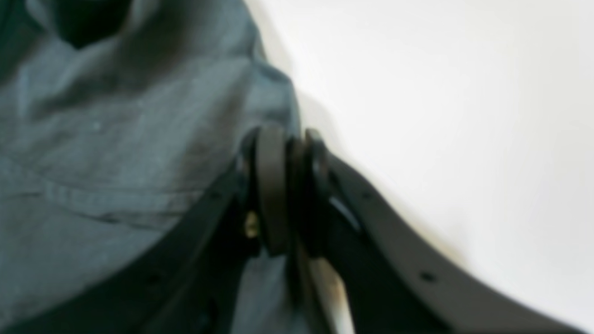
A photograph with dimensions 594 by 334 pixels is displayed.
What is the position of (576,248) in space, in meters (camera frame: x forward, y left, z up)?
(0.102, -0.094, -0.028)

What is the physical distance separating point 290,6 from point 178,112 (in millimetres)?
61

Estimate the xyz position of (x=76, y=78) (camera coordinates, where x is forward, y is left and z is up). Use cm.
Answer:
(12.4, 9.0, 3.6)

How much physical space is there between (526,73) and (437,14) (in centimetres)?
3.8

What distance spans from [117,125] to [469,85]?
136 millimetres

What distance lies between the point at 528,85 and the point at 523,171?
0.031 m

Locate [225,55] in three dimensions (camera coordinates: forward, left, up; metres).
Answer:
(0.119, 0.028, 0.043)

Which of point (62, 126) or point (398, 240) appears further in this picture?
point (62, 126)

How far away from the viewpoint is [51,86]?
12.6cm

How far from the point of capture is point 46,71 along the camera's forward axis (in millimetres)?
127

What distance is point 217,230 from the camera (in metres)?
0.072

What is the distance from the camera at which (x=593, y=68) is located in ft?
0.346

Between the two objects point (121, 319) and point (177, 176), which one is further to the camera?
point (177, 176)

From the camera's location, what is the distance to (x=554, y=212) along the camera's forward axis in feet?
0.342

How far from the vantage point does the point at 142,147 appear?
12.1cm

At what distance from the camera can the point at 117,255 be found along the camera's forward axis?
118 mm

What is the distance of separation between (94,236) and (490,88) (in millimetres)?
160

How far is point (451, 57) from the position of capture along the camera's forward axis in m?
0.112

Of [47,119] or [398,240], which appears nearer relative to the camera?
[398,240]

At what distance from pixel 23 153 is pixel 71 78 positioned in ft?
0.122

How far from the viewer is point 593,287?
101 mm
